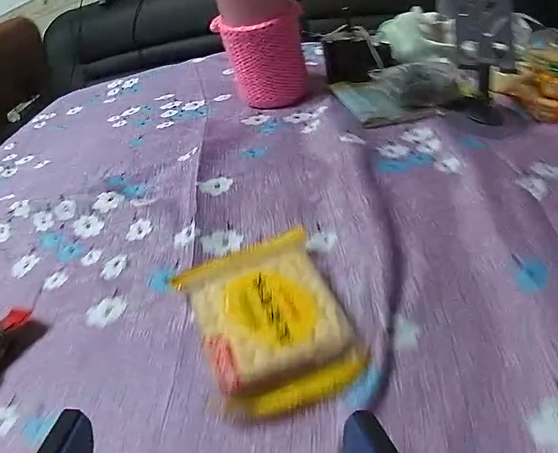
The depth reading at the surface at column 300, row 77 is 43.9 cm.
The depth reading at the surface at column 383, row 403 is 18.0 cm.
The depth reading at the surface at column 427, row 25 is 42.6 cm.
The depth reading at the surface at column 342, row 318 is 20.3 cm.
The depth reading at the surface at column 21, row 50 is 148.8 cm.
